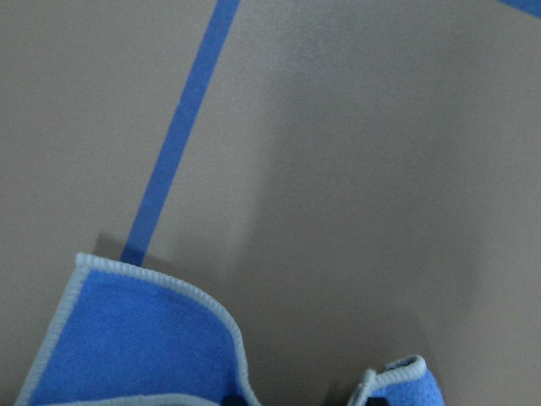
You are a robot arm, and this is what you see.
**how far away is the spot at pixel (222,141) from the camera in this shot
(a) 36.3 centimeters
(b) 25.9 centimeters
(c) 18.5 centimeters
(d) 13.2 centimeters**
(c) 18.5 centimeters

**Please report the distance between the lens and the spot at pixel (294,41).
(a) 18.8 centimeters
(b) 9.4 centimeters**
(a) 18.8 centimeters

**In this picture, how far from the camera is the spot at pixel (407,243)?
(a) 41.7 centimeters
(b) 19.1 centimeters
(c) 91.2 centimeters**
(b) 19.1 centimeters

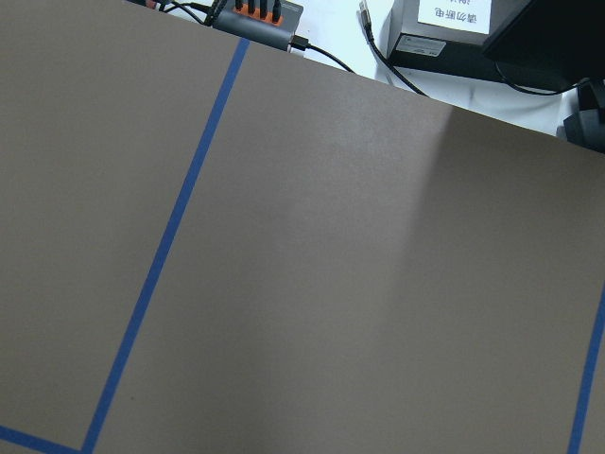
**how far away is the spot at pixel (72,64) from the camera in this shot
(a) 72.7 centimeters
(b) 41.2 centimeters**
(b) 41.2 centimeters

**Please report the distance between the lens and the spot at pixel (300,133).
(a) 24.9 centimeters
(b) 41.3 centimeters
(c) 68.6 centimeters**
(b) 41.3 centimeters

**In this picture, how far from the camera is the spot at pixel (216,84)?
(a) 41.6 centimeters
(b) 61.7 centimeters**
(a) 41.6 centimeters

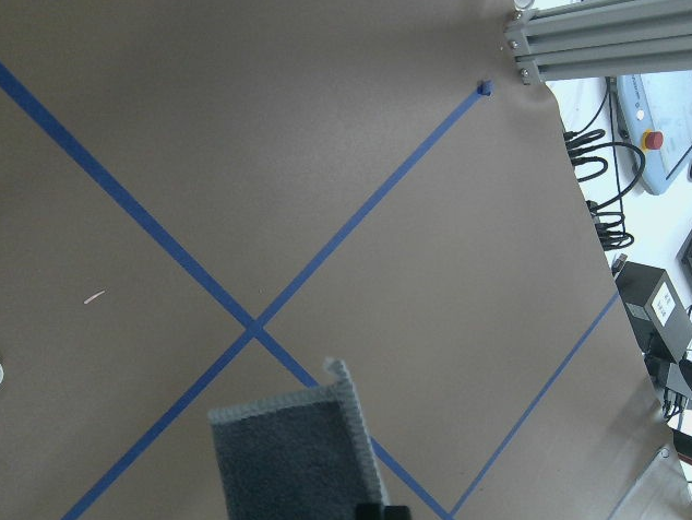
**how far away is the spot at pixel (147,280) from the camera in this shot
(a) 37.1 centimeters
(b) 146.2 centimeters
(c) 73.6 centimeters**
(a) 37.1 centimeters

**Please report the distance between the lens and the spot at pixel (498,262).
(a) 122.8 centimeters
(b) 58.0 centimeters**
(b) 58.0 centimeters

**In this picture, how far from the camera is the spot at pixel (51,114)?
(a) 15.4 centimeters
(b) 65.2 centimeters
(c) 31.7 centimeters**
(c) 31.7 centimeters

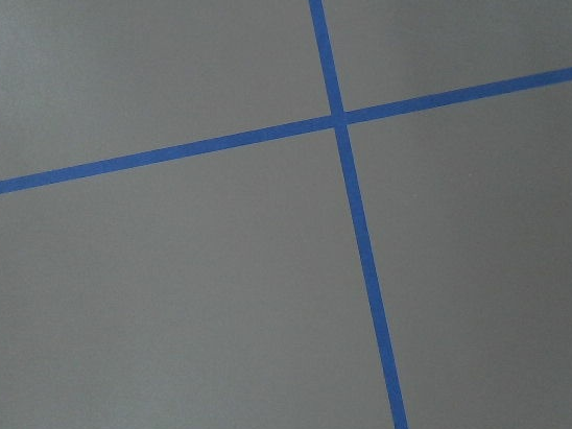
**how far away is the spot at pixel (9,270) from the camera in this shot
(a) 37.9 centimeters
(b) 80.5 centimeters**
(a) 37.9 centimeters

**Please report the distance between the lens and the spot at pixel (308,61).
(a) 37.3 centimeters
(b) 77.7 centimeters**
(a) 37.3 centimeters

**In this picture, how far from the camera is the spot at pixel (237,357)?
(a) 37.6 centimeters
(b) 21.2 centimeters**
(a) 37.6 centimeters

